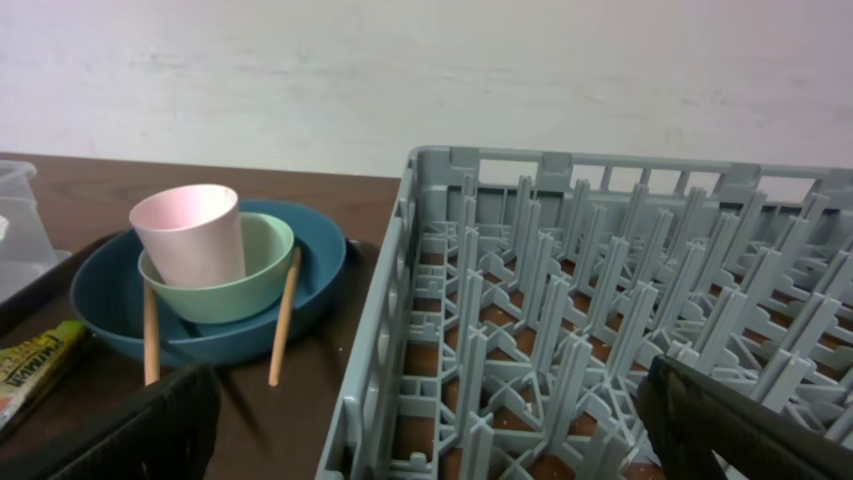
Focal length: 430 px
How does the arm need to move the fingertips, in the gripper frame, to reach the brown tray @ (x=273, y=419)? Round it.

Left 0.10 metres, down 0.15 metres and forward 0.13 metres

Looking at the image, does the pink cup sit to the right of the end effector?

No

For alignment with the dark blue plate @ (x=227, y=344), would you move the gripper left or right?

Left

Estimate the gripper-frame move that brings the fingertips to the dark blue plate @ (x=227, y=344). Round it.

Left 0.13 metres, down 0.11 metres and forward 0.15 metres

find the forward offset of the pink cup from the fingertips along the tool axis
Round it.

0.20 metres

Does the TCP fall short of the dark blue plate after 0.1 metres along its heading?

Yes

